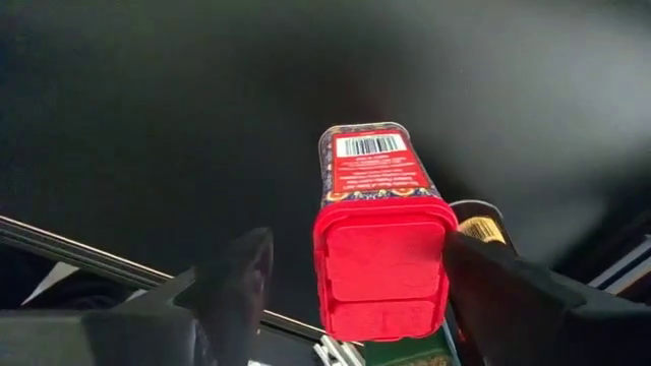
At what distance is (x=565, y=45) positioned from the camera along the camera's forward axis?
150mm

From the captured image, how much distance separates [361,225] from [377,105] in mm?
87

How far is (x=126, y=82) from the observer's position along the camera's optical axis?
16.3cm

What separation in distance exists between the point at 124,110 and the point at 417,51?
0.151 meters

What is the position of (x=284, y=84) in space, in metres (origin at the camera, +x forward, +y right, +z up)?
(0.162, -0.023, 0.050)

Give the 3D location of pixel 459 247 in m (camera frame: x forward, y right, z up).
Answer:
(0.094, 0.037, -0.018)

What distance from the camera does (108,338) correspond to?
0.037 m

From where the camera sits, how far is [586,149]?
177 mm

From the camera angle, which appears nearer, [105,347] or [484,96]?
[105,347]

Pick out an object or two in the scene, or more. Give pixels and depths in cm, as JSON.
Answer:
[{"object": "red spice container", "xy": [383, 242], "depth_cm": 10.2}]

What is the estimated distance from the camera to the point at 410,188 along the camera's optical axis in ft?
0.352

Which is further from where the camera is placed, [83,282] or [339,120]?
[83,282]

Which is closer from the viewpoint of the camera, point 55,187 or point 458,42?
point 458,42

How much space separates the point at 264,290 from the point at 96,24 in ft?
0.483

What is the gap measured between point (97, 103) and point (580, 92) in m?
0.244

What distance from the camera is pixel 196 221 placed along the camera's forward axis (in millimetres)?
207

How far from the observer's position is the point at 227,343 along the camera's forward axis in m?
0.070

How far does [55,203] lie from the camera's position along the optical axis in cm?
20.3
